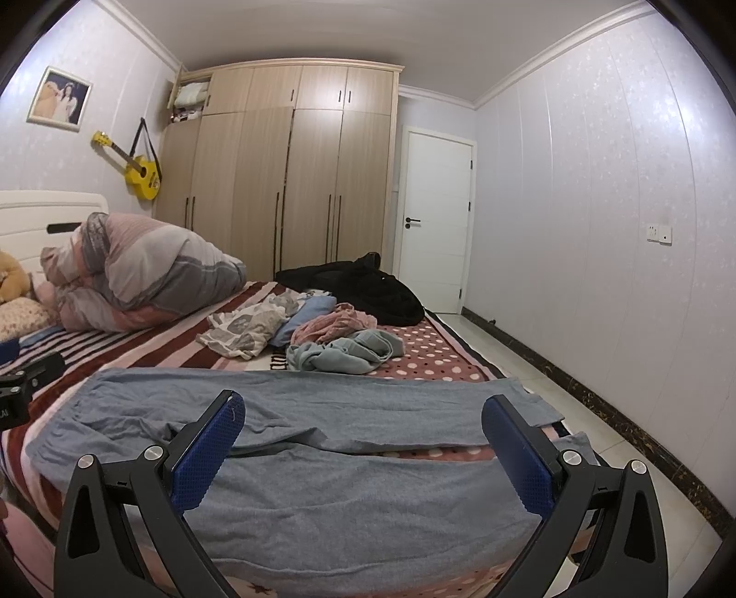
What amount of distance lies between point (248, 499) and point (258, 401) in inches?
7.58

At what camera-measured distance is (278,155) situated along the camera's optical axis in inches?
77.92

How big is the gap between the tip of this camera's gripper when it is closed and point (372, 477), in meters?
0.22

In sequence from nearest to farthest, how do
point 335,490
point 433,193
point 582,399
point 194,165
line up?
point 335,490
point 582,399
point 194,165
point 433,193

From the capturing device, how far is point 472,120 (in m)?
2.53

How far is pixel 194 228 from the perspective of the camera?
2.05 m

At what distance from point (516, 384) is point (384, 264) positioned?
2.05 meters

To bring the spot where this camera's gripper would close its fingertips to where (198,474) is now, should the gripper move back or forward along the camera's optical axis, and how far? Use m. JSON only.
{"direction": "back", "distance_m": 0.059}

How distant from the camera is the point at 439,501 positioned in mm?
253

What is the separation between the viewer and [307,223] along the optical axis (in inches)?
85.29

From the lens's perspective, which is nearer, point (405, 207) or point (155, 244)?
point (155, 244)

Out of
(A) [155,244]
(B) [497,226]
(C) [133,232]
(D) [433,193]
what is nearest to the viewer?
(C) [133,232]

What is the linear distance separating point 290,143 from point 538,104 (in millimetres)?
2091

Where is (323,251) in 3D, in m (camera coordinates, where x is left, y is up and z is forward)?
(0.307, 0.496, 2.246)

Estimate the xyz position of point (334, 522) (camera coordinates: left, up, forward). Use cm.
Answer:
(2.8, -21.6, 23.4)

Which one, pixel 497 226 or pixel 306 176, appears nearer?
pixel 306 176

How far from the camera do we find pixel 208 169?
1.93 meters

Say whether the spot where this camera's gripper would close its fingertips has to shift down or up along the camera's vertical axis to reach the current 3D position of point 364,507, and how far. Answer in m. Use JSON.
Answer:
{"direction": "down", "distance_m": 0.168}

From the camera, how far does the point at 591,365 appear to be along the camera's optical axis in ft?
4.17

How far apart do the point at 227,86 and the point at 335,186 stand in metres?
1.48

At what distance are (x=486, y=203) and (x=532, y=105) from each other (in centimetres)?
118.0

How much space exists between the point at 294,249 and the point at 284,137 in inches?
38.00

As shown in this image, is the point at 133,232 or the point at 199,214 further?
the point at 199,214

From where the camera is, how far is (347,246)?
88.89 inches

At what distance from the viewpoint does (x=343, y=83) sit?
184.8cm

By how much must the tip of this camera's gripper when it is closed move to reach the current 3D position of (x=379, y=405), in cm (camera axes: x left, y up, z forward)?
(-2.7, -11.1, 30.8)

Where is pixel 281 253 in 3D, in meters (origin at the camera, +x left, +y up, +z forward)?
(0.649, 0.488, 2.208)
